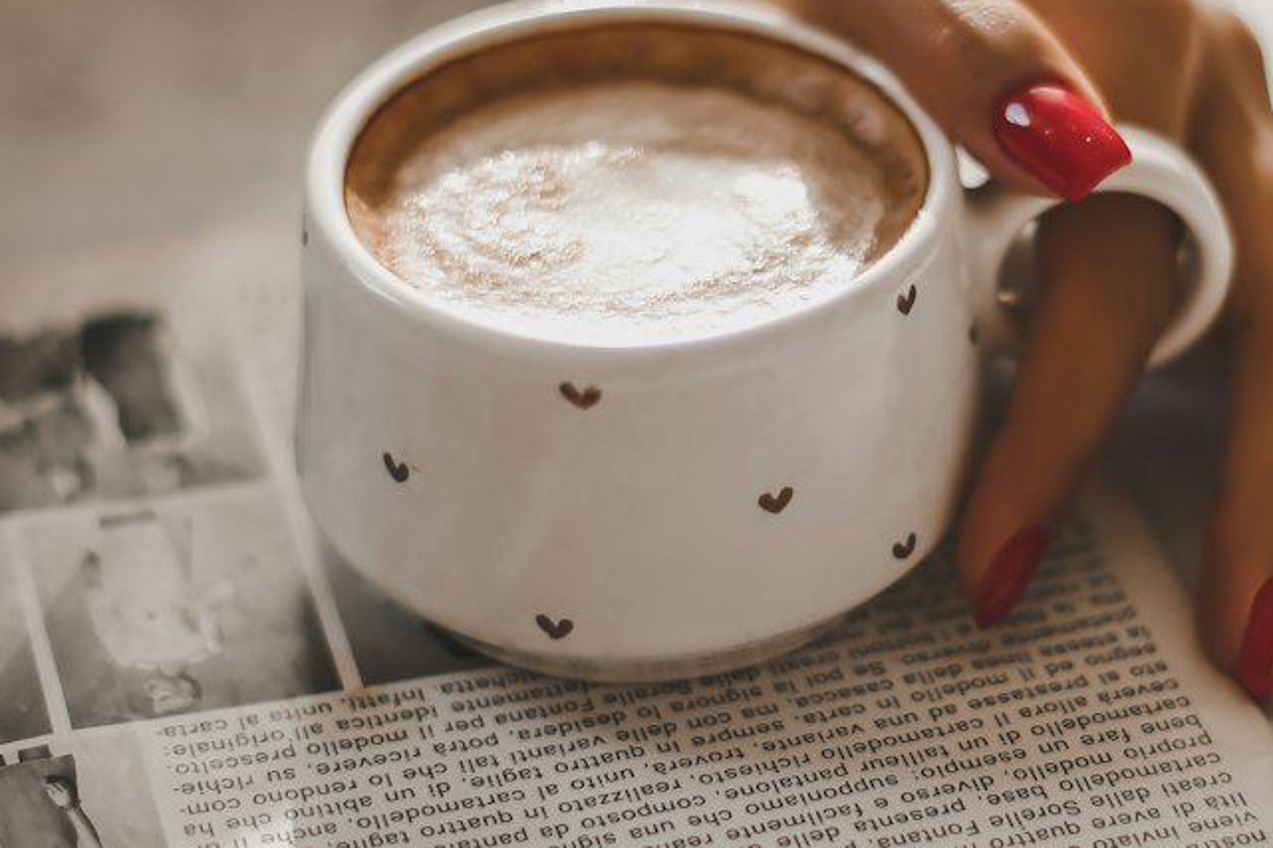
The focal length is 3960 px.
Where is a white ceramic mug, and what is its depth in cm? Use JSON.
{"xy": [664, 425], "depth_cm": 52.3}
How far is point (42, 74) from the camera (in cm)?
68.4
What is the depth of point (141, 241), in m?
0.64
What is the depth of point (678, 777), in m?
0.54
